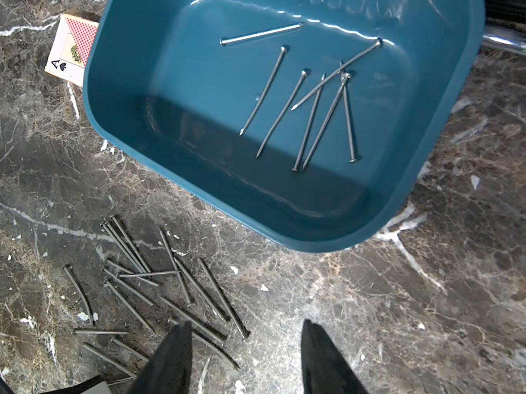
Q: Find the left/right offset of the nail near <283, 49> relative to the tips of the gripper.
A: Best guess: 0.032 meters to the right.
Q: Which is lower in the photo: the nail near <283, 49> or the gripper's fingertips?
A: The gripper's fingertips are lower in the photo.
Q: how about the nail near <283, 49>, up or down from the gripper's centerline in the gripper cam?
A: The gripper should go up.
